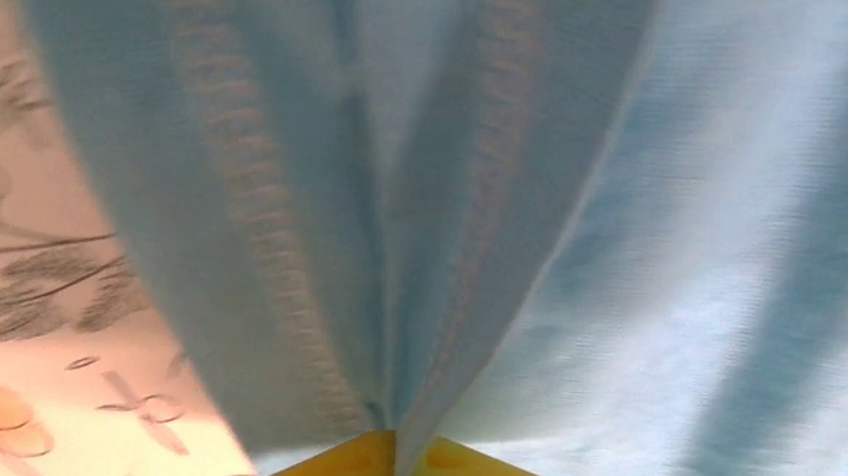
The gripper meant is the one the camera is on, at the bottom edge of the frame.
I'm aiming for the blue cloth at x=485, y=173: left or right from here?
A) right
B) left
A) right
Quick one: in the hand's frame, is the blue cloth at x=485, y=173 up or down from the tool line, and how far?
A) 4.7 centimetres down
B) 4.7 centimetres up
B) 4.7 centimetres up
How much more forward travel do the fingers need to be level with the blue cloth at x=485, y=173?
0.6 centimetres.
